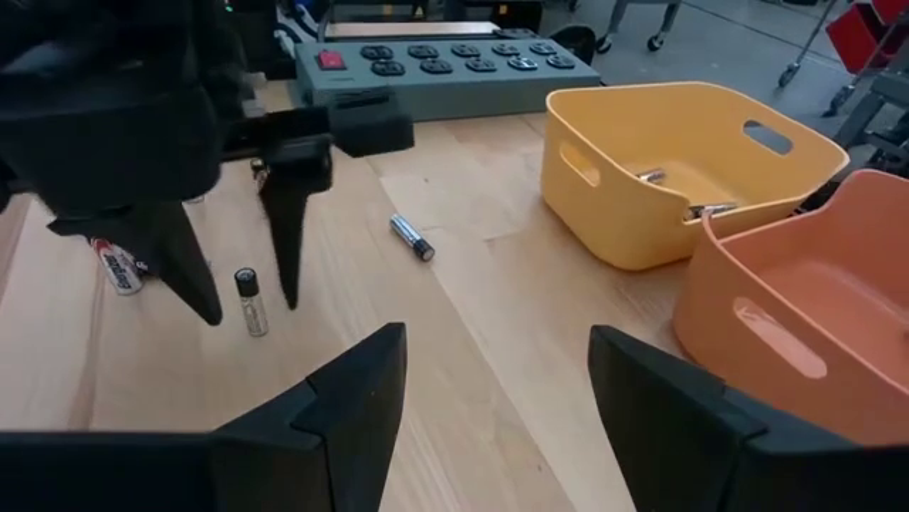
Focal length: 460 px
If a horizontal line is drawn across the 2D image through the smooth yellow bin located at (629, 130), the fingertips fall below it.
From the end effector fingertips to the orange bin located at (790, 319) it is 0.162 metres.
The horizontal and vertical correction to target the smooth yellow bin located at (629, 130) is 0.140 metres right and 0.019 metres up.
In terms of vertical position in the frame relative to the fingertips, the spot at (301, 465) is further down.
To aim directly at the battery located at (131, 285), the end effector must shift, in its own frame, down.
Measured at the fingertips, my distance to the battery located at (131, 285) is 0.242 metres.
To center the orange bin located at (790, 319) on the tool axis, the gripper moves 0.134 metres right and 0.039 metres down.
